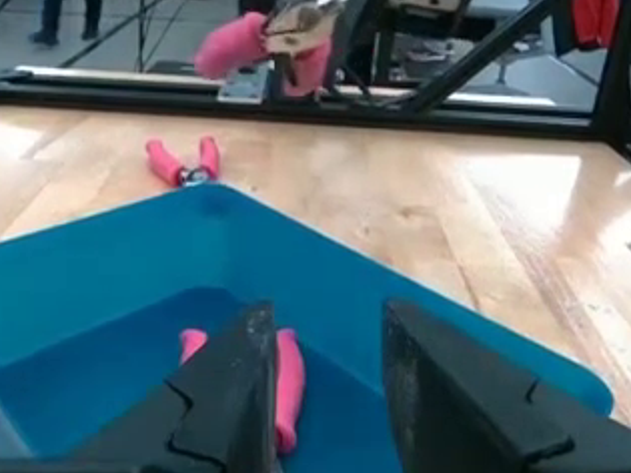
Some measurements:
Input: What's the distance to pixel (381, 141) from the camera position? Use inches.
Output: 27.4
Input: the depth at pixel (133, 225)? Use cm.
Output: 36.6
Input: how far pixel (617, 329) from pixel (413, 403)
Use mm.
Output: 371
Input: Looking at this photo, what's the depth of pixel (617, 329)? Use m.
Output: 0.417
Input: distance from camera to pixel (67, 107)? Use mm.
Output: 719
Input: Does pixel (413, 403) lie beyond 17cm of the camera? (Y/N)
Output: N
